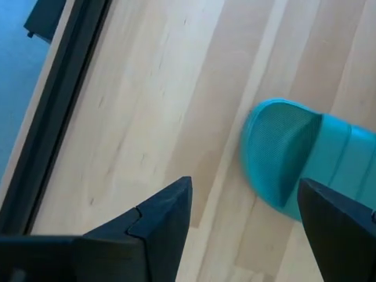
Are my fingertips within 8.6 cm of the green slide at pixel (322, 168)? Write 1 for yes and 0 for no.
0
